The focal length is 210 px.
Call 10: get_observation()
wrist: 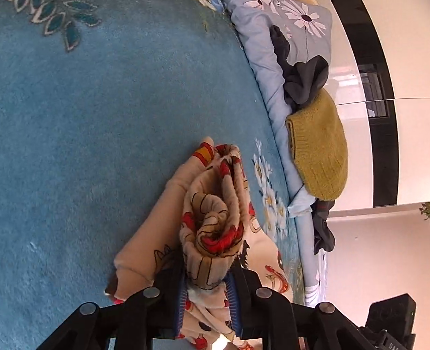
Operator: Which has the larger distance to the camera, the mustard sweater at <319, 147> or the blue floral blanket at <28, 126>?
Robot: The mustard sweater
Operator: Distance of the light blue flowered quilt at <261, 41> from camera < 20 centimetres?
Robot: No
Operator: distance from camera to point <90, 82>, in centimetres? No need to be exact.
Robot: Roughly 11 centimetres
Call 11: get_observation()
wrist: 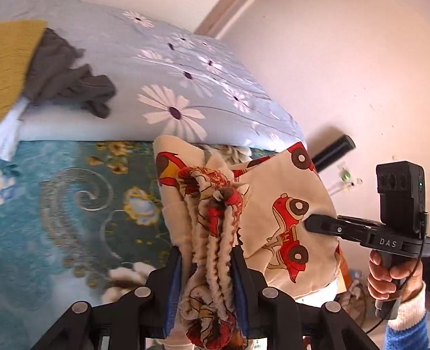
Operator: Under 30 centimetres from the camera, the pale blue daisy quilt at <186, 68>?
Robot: No
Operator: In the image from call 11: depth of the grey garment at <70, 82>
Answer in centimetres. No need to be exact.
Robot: Roughly 33 centimetres
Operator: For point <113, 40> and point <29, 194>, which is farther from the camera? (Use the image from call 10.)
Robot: Point <113, 40>
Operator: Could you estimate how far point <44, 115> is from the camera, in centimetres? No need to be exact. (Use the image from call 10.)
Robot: Roughly 8 centimetres
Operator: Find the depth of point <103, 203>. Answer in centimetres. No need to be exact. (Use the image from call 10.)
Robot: Roughly 11 centimetres
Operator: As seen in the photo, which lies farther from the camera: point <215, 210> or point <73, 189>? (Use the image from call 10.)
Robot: Point <215, 210>
